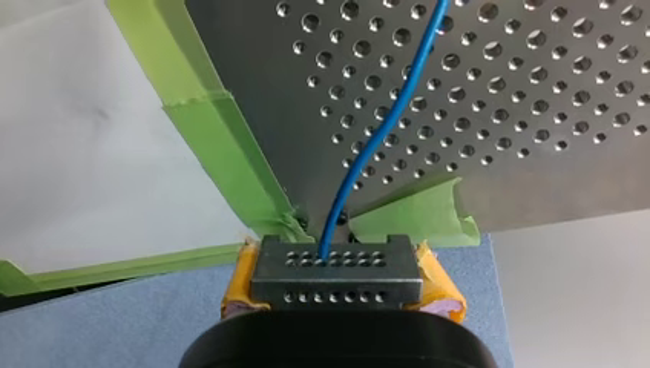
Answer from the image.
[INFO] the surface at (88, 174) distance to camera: 12.6 inches.
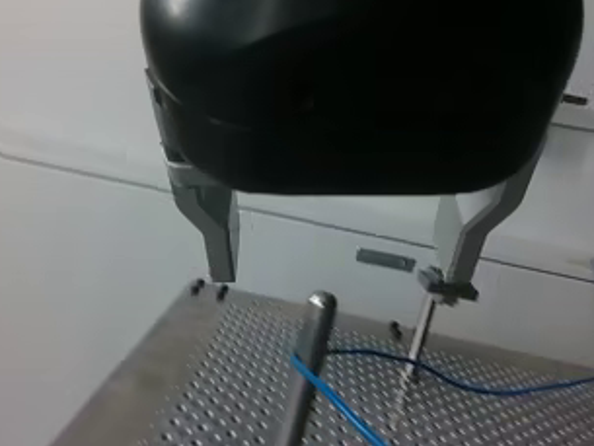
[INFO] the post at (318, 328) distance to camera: 8.9 inches.
